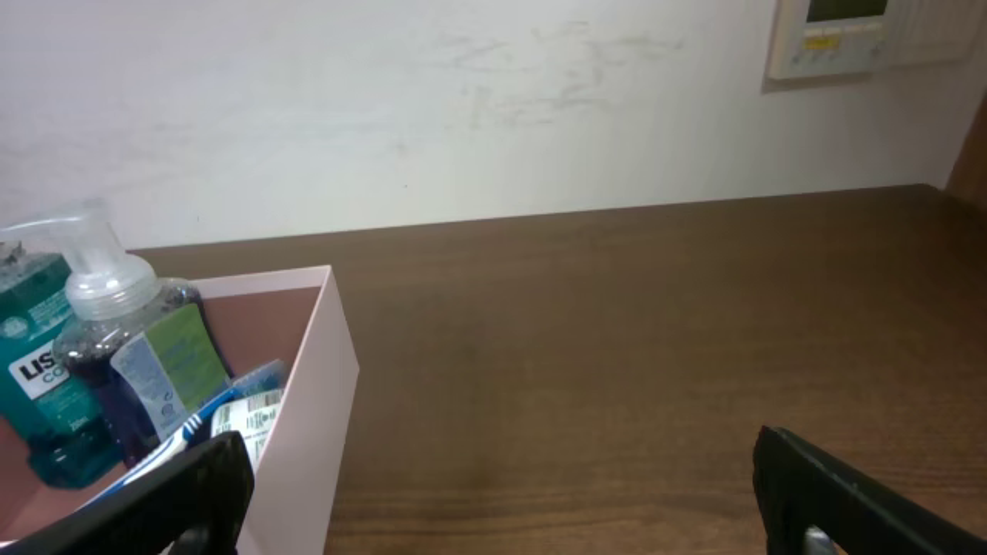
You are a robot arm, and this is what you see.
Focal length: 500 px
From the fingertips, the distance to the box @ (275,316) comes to 29.9cm.
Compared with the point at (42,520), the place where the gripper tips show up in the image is higher.
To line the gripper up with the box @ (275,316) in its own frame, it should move 15.3cm to the left and 10.1cm down.
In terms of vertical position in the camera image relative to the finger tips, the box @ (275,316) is further up.
